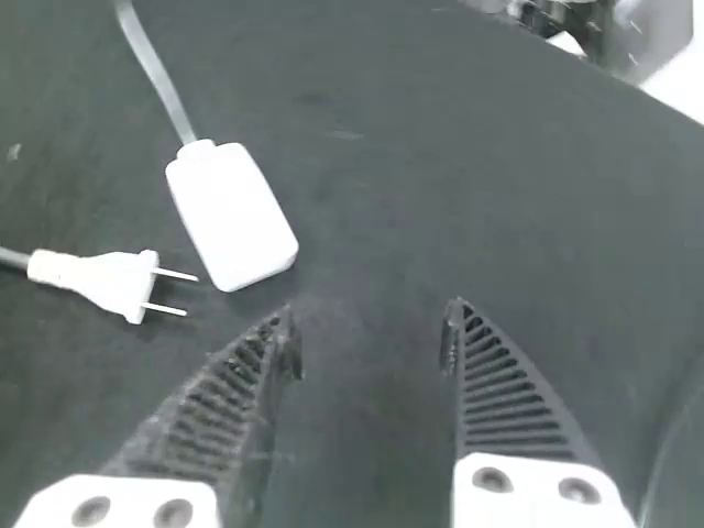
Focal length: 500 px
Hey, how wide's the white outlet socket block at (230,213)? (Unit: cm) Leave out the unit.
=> 3.3
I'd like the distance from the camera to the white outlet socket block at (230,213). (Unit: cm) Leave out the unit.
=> 17.5
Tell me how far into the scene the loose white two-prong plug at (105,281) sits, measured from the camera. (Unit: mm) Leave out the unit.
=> 167
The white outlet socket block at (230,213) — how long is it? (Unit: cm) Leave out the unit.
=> 5.6
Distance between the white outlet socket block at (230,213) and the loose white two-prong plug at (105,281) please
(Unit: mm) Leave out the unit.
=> 47
